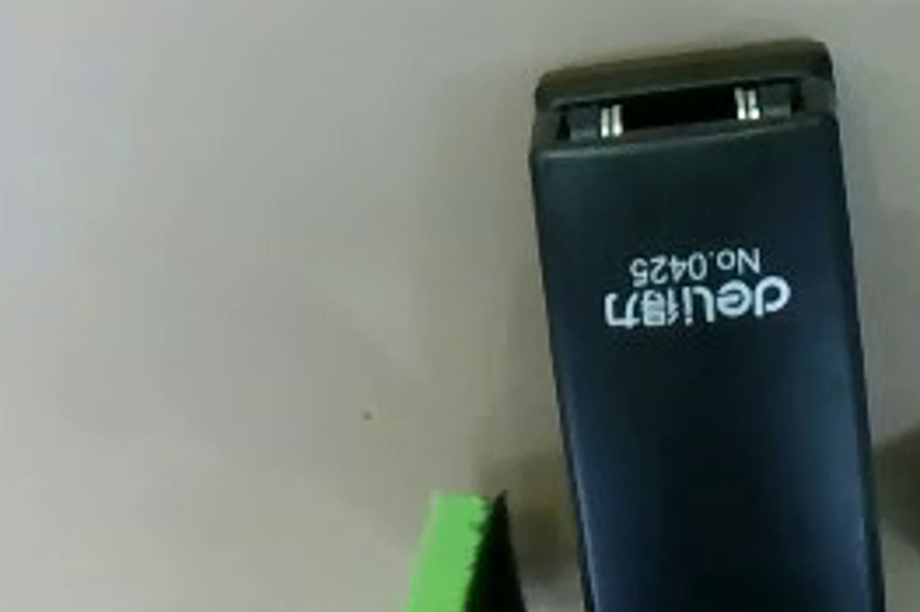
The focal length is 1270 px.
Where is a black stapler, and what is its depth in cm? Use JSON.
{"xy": [704, 438], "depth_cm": 11.5}
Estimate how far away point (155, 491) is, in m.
0.161
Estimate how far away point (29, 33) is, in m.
0.145
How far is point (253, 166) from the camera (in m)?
0.148
